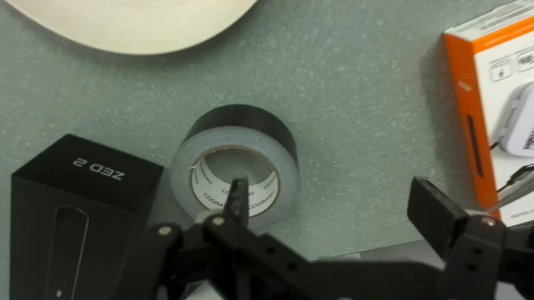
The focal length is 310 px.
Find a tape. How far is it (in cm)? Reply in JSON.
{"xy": [238, 130], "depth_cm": 24.4}
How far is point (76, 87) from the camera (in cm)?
28.2
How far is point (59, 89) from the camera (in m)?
0.28
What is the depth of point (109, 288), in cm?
30.6
